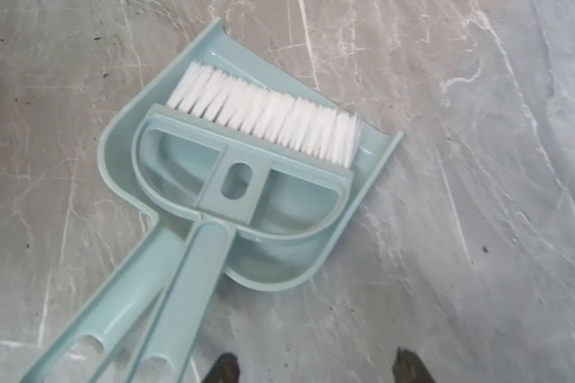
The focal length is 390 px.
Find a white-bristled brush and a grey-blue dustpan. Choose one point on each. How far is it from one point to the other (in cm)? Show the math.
White-bristled brush: at (256, 130), depth ≈ 21.6 cm
Grey-blue dustpan: at (285, 259), depth ≈ 18.4 cm
Offset in the image plane ≈ 6.2 cm
Depth offset = 21.6 − 18.4 = 3.2 cm
Distance = √(offset in the image plane² + depth offset²) = √(6.2² + 3.2²) = 7.0 cm
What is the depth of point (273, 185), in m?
0.210
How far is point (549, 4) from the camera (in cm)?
29.2
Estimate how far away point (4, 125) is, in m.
0.203
